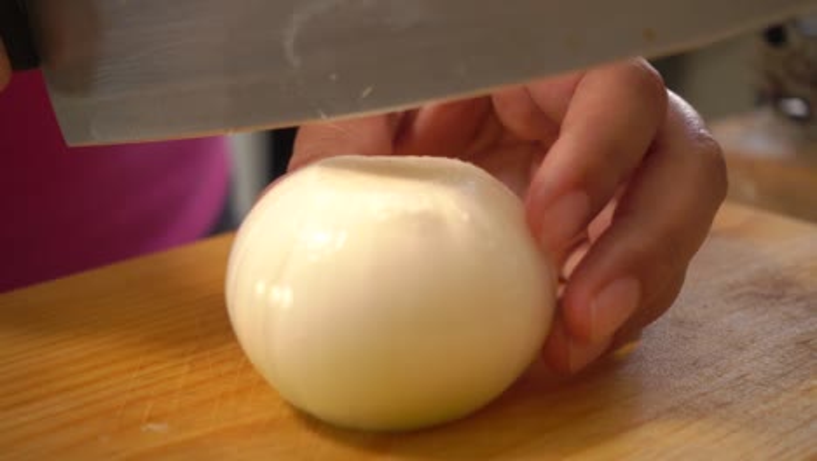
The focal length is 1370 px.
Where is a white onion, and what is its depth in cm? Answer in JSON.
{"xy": [388, 292], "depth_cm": 34.2}
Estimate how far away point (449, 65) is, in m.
0.339
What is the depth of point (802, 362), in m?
0.385
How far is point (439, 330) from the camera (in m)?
0.343
